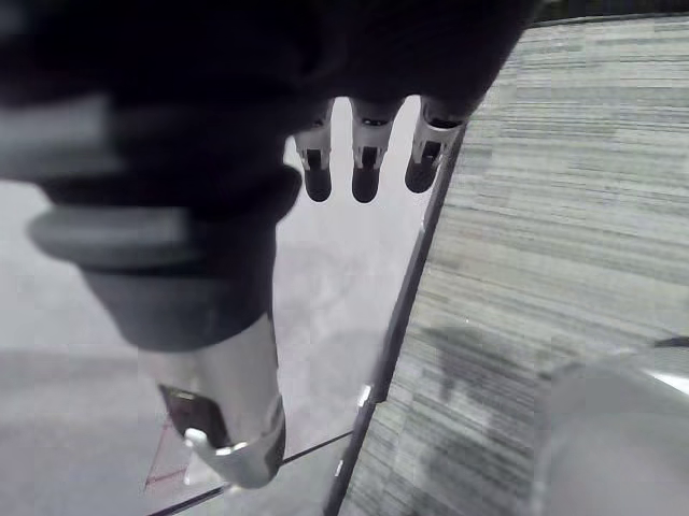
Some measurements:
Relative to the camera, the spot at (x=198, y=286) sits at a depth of 55 millimetres.
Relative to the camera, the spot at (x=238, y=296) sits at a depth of 62 millimetres.
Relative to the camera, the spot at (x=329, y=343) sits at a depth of 512 millimetres.
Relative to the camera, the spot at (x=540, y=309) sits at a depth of 602 millimetres.
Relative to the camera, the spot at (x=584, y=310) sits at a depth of 564 millimetres.
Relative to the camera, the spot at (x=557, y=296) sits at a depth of 592 millimetres.
